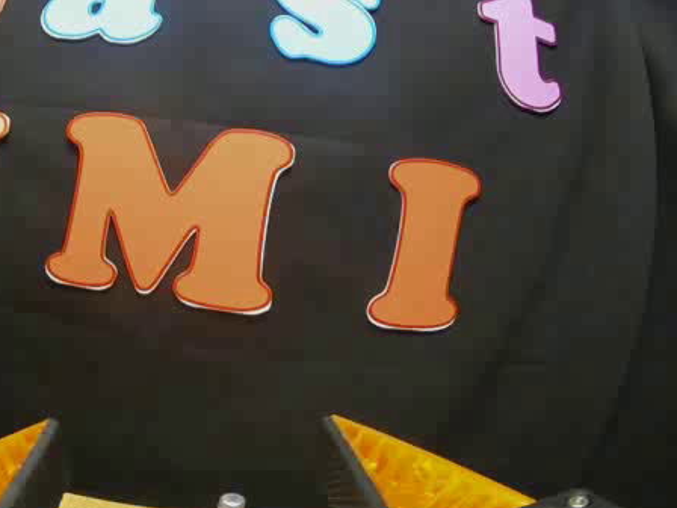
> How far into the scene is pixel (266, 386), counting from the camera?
0.764 meters
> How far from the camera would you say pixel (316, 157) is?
0.755 meters
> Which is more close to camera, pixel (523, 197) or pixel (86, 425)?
pixel (86, 425)
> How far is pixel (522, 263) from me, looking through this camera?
0.831 meters
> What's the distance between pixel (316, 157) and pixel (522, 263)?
0.412 meters
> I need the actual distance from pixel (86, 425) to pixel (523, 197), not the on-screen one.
0.870 meters
